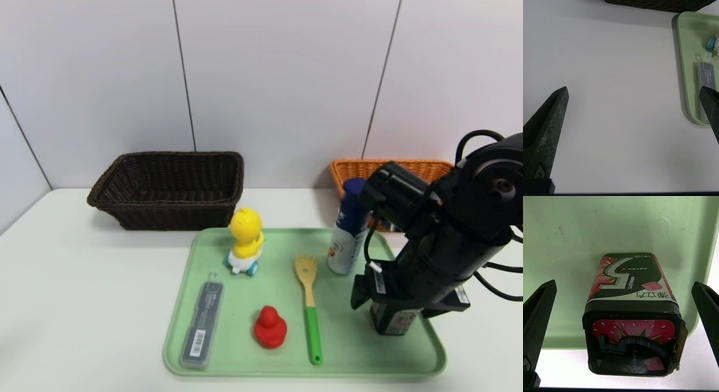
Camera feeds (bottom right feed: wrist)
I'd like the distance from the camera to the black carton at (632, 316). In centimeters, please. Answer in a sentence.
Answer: The camera's distance to the black carton at (632, 316) comes out to 7.1 cm.
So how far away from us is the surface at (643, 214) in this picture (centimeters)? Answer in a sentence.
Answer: The surface at (643, 214) appears at a camera distance of 12.9 cm.
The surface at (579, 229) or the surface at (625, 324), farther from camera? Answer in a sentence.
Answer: Of the two, the surface at (579, 229) and the surface at (625, 324), the farther is the surface at (579, 229).
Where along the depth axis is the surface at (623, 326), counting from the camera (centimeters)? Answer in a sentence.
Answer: Seen from the camera, the surface at (623, 326) lies at a depth of 7.3 cm.
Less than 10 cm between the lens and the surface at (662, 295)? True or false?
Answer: true
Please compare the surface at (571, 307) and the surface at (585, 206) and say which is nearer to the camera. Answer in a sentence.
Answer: The nearer to the camera, of the surface at (571, 307) and the surface at (585, 206), is the surface at (585, 206).
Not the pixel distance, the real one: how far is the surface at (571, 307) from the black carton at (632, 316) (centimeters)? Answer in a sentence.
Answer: A straight line from the surface at (571, 307) to the black carton at (632, 316) would be 10.9 cm long.
